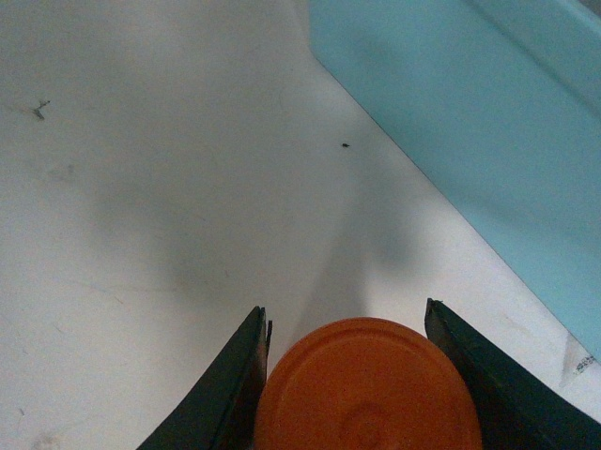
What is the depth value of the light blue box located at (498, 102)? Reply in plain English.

The light blue box located at (498, 102) sits 11.9cm from the camera.

